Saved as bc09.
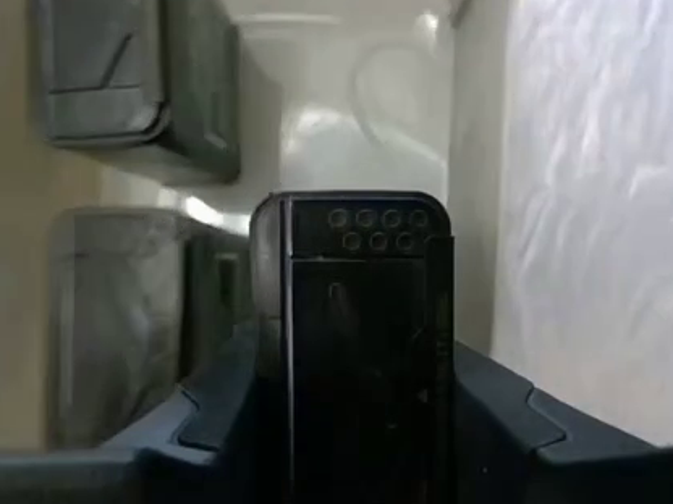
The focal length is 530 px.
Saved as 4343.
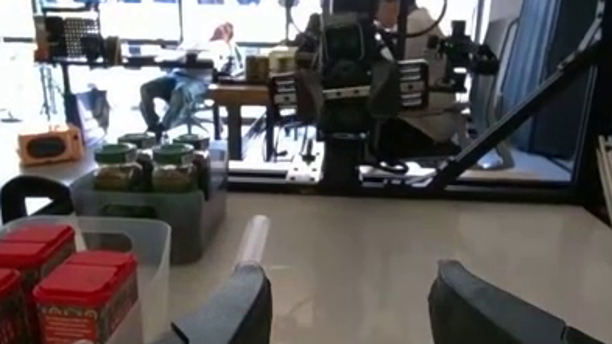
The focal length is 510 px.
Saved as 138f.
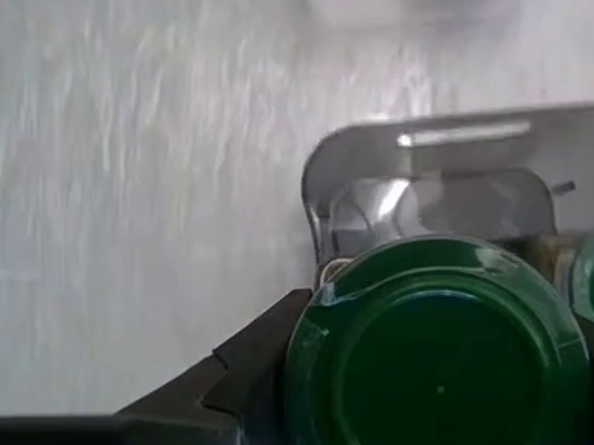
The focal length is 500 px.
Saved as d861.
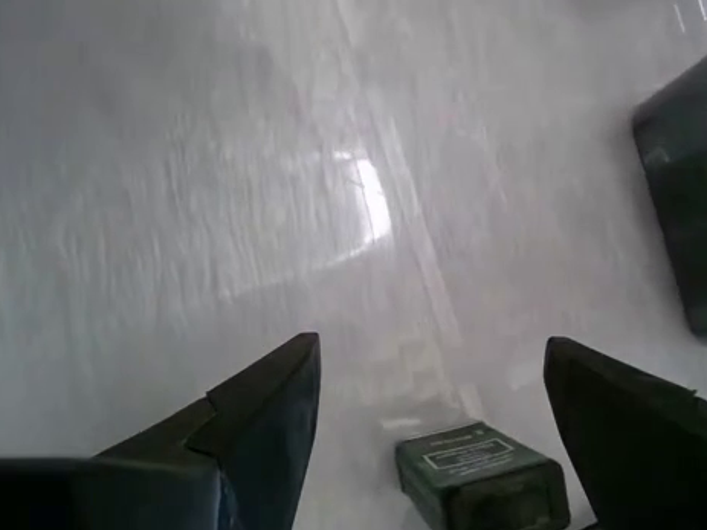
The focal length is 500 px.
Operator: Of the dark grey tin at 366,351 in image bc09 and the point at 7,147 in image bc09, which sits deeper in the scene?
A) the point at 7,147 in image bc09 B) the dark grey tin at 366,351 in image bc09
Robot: A)
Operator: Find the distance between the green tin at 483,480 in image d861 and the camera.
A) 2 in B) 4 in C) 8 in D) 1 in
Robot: C)
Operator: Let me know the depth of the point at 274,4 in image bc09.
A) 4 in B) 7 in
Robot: B)
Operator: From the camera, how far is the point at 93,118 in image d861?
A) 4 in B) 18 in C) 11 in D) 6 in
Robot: C)
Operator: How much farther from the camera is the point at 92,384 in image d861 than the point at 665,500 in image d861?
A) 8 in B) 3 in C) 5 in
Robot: A)
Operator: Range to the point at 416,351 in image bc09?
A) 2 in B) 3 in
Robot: B)
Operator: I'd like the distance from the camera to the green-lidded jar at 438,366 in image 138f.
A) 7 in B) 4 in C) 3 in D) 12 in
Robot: C)
